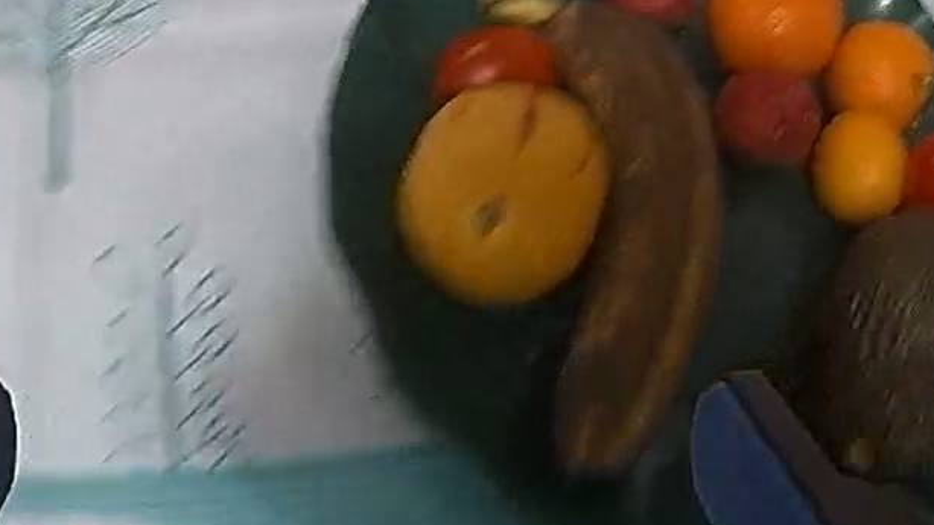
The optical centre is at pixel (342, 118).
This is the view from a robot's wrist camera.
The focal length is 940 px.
Query: in camera coordinates (x right, y down, z forward), what is the position of the brown banana? use metres.
Result: [0.076, 0.021, 0.230]
